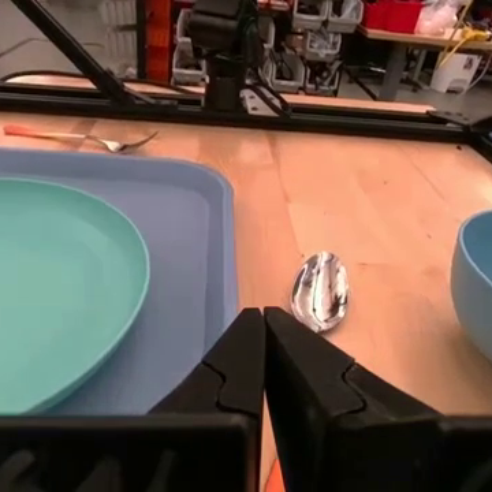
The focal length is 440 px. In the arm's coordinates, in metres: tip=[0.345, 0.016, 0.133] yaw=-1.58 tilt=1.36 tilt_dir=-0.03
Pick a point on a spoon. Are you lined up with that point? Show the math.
Spoon: pixel (319, 295)
Going straight down, the gripper lands: below the picture
Error right in the picture ≈ 0.070 m
Error up in the picture ≈ 0.163 m
Picture right, in the arm's axes = (cos(yaw), sin(yaw)) = (cos(-1.58), sin(-1.58)) = (-0.009, -1.000)
Picture up, in the arm's axes = (-sin(yaw), cos(yaw)) = (1.000, -0.009)
Move = error right × picture right + error up × picture up = 0.070 × (-0.009, -1.000) + 0.163 × (1.000, -0.009) = (0.162, -0.071) m
New position = tip + move = (0.345, 0.016) + (0.162, -0.071) = (0.507, -0.055) m
Distance to move = √(0.162² + (-0.071)²) = 0.177 m
Lined up (within 0.02 m)? 0.177 ≥ 0.02, so no
